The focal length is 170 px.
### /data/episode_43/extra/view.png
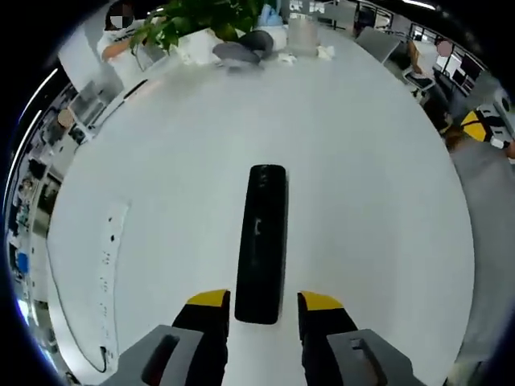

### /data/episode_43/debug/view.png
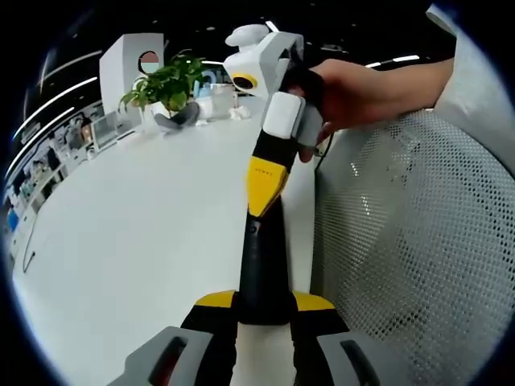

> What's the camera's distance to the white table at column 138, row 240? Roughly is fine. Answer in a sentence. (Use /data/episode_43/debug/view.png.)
The camera is 155 millimetres from the white table at column 138, row 240.
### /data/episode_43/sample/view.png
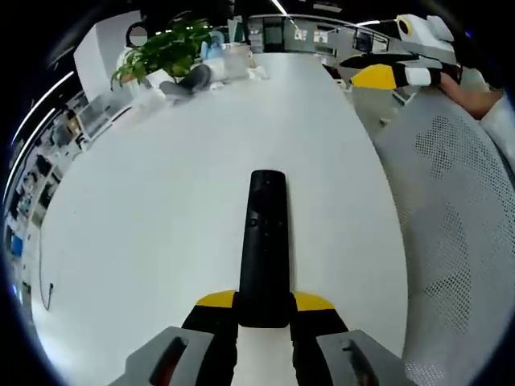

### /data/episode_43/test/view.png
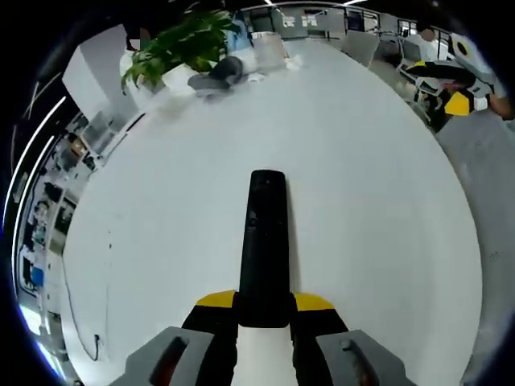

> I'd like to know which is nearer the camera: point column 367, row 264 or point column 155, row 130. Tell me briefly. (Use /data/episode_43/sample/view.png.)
Should be point column 367, row 264.
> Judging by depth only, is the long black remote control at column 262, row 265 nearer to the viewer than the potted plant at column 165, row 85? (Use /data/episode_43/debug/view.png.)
yes
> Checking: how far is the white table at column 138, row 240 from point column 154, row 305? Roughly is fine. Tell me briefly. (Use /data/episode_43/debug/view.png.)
roughly 87 millimetres
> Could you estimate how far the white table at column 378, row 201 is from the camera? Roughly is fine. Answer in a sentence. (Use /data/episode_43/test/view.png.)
I'd estimate 150 millimetres.
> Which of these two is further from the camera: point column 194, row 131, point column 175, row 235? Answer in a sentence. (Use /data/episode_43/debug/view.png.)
That would be point column 194, row 131.
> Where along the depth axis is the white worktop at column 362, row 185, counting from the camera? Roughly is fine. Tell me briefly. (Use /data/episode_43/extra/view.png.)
About 170 millimetres.
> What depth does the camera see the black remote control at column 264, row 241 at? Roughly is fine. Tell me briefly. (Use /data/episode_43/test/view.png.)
121 millimetres or so.
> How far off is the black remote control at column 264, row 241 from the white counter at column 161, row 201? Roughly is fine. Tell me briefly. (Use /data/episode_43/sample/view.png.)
Around 150 millimetres.
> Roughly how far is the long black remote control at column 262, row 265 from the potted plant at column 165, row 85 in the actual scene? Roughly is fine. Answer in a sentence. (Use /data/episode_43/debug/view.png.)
They're about 662 millimetres apart.
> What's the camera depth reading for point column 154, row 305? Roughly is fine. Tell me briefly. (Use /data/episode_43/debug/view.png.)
104 millimetres or so.
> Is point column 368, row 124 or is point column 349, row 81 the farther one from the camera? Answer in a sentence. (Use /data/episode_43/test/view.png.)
The farther one is point column 349, row 81.
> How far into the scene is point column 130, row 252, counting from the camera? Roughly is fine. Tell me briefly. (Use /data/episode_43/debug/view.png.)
143 millimetres.
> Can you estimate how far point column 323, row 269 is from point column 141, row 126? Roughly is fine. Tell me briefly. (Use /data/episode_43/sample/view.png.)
Roughly 527 millimetres.
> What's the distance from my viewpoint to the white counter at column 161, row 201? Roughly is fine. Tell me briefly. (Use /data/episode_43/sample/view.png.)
186 millimetres, roughly.
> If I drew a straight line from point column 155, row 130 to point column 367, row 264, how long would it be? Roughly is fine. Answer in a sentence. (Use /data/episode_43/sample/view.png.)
I get 446 millimetres.
